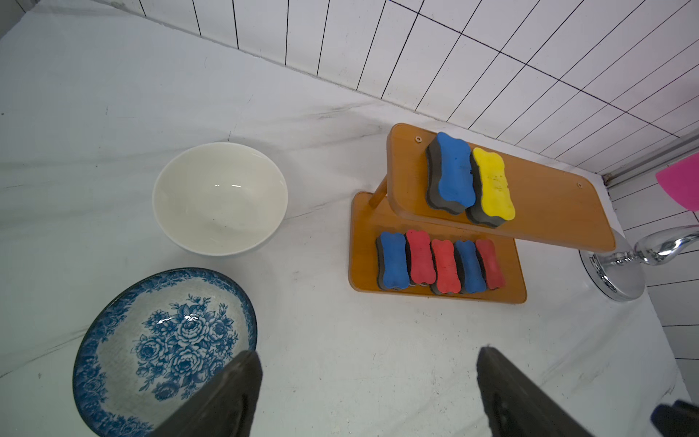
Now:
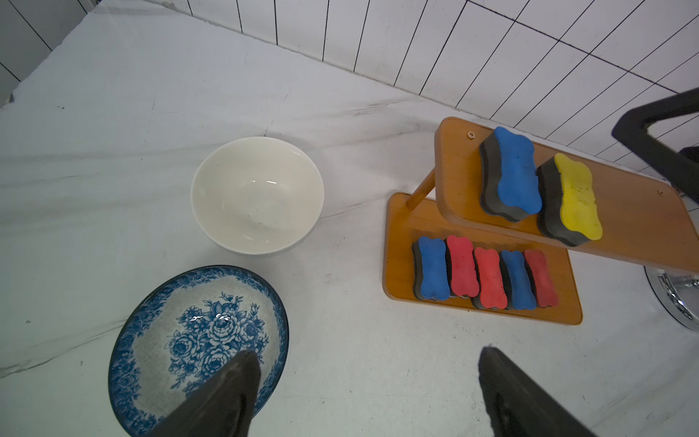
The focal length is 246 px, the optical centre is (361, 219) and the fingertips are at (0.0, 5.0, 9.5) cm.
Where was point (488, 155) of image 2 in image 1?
[432, 157]
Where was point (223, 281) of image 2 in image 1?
[190, 283]
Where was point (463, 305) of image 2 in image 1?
[423, 292]
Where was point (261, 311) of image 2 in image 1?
[230, 310]
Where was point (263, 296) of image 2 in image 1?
[231, 295]
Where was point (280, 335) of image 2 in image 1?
[249, 330]
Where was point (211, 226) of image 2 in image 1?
[175, 231]
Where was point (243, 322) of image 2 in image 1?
[212, 322]
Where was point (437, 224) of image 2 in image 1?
[398, 220]
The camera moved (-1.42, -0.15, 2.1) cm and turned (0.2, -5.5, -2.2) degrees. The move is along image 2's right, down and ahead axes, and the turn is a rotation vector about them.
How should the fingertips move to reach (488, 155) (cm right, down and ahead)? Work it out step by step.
Match in image 1: (432, 157)
Lens distortion: small
With the camera's turn undone = (432, 157) rotated by (-0.2, 5.5, 2.2) degrees = (461, 159)
Parallax in x = 461 - 488 = -27 px
Pixels from centre = 461 - 361 = 100 px
Depth = (focal length × move right - pixels from centre × move ahead) / parallax = (246 × (-1.42) - 100 × 2.1) / (-27) = (-349.32 - 210) / (-27) = -559.32 / (-27) = 20.7 cm
Right of the camera ≈ 10.7 cm
Down from the camera ≈ -5.1 cm
Offset = (right, down, depth) - fingertips = (10.7, -5.1, 20.7) - (0.0, 5.0, 9.5) = (10.7, -10.1, 11.2) cm
Would closing now pinch that exact spot? no
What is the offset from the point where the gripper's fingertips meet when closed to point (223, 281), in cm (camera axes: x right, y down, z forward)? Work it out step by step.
Match in image 1: (190, 283)
Lens distortion: small
With the camera's turn undone = (190, 283) rotated by (-0.2, 5.5, 2.2) degrees = (221, 274)
Parallax in y = 274 - 281 = -7 px, too small to triangulate
Depth ≈ 22.0 cm
Right of the camera ≈ -12.4 cm
Down from the camera ≈ 5.2 cm
Offset = (right, down, depth) - fingertips = (-12.4, 5.2, 22.0) - (0.0, 5.0, 9.5) = (-12.4, 0.2, 12.5) cm
Would closing now pinch that exact spot? no
